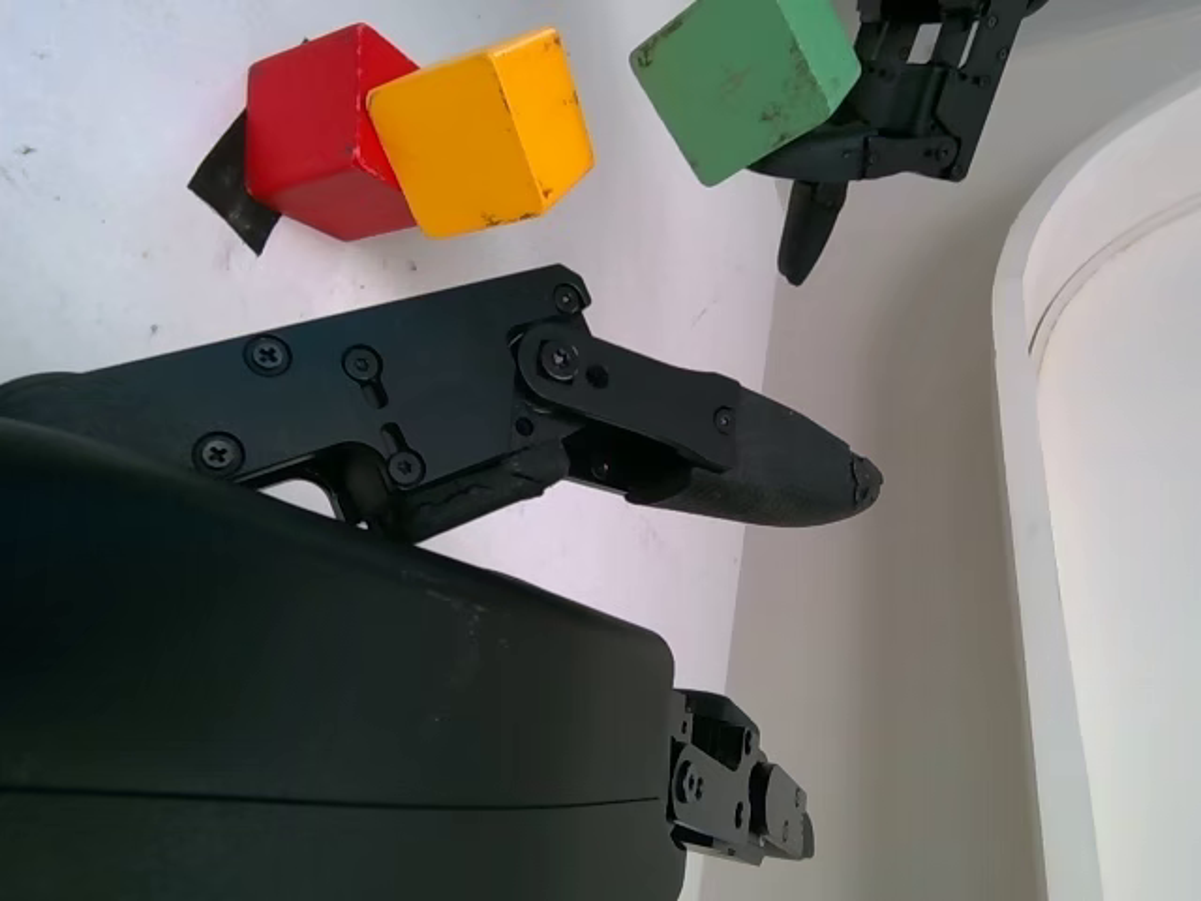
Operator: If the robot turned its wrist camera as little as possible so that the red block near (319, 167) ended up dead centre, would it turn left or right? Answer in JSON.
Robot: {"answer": "left"}
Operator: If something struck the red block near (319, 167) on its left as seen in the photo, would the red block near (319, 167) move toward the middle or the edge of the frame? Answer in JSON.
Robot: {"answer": "the middle"}
